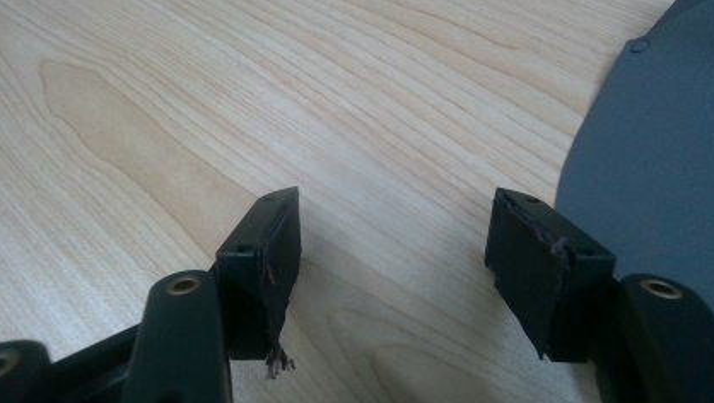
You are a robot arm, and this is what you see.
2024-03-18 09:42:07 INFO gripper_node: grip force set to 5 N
**Question:** depth of the point at (427,245)
Measure in centimetres. Format: JSON
**Answer:** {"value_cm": 11.2}

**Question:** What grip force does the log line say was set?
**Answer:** The grip force was set to 5 N.

**Question:** The point at (554,21) or the grey cap located at (655,168): which one is farther away from the camera? Format: JSON
**Answer:** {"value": "point at (554,21)"}

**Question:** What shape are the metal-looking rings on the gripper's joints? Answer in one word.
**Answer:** Round

**Question:** i need the depth for the point at (65,245)
Measure in centimetres. Format: JSON
**Answer:** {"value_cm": 11.3}

**Question:** Taking the point at (58,354) as the closer one, how much farther is the point at (123,147) in centimetres? Format: JSON
**Answer:** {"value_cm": 3.3}

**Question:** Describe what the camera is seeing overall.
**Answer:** The two fingers of a gripper reach in from the bottom of the view, held apart with nothing between them. Below them is a surface with a visible wood grain. On the right side there is part of a dark item with a smooth curved edge.

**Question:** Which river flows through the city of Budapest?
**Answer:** The Danube flows through Budapest.

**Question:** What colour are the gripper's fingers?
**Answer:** The gripper's fingers are black.

